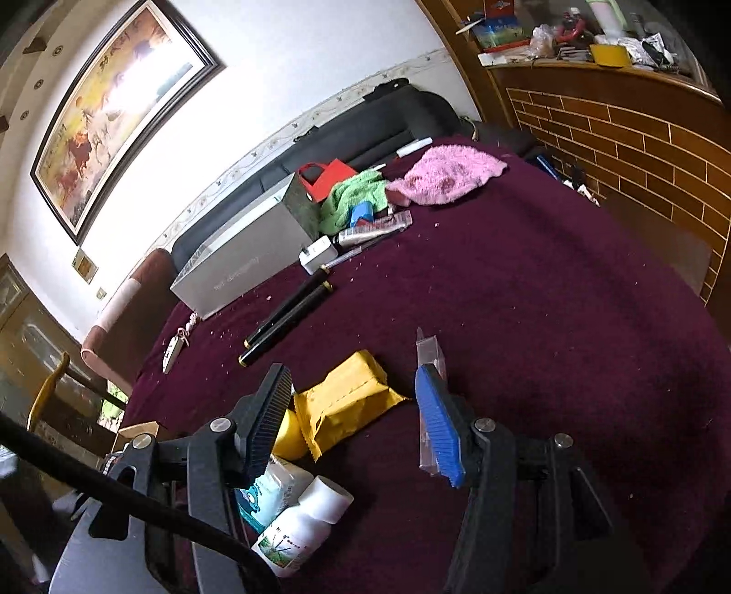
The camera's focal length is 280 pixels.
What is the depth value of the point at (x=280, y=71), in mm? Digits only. 1138
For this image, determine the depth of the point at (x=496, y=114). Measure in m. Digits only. 1.082
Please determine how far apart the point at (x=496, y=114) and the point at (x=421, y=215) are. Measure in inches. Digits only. 51.6
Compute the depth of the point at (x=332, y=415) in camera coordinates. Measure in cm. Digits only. 18.2
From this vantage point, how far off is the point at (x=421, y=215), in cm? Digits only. 34.8
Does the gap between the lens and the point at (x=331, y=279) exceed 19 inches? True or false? False.
